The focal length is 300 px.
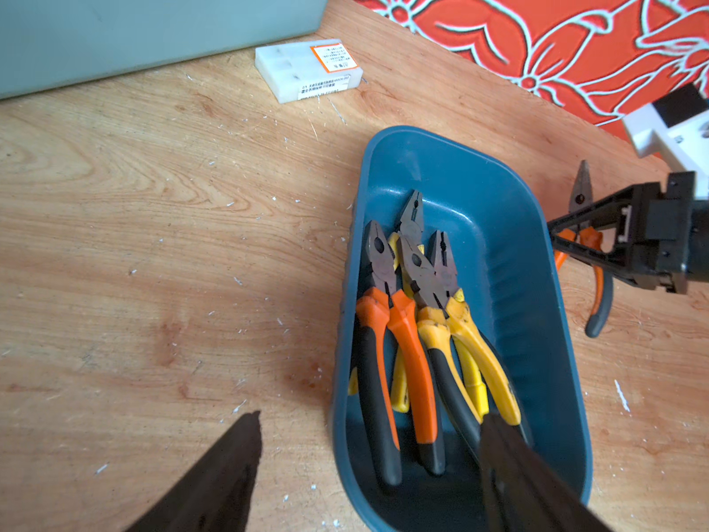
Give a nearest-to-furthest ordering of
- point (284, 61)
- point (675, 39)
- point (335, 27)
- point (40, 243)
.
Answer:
point (40, 243) → point (284, 61) → point (335, 27) → point (675, 39)

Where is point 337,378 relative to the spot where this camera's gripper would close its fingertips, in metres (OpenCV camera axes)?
(-0.012, 0.003, 0.050)

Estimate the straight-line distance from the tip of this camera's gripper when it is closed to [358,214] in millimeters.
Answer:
117

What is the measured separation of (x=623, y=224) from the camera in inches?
9.14

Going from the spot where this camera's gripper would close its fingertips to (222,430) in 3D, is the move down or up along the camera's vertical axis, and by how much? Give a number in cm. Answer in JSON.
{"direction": "down", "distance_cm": 4.2}

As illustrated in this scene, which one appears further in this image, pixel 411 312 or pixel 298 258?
pixel 298 258

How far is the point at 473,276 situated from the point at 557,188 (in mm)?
221

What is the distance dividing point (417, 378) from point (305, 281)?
10.2 cm

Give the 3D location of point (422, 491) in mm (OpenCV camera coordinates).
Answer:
(41, 127, 180)

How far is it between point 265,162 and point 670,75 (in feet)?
2.045

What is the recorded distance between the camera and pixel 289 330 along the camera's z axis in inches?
8.29

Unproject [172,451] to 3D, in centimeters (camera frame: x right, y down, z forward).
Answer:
(-9.9, 9.5, 16.9)

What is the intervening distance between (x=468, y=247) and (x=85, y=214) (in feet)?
0.973

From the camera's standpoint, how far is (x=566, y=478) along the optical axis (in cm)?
18.1

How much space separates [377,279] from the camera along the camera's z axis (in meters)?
0.209

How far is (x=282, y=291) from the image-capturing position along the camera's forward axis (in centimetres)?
21.9

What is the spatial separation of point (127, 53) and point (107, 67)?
17 mm

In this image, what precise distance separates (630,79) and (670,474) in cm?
50.9

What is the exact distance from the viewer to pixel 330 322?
0.222m

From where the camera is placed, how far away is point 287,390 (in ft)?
0.647

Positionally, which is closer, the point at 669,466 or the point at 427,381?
the point at 427,381

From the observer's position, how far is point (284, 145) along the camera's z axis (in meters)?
0.265

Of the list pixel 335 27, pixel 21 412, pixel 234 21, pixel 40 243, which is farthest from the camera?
pixel 335 27

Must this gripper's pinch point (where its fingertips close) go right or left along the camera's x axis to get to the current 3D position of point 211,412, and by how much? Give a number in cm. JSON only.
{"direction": "left", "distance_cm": 8.8}

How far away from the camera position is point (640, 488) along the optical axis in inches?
10.16

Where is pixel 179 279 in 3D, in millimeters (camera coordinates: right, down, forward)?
(-114, 8, 200)

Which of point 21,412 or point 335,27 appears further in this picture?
point 335,27
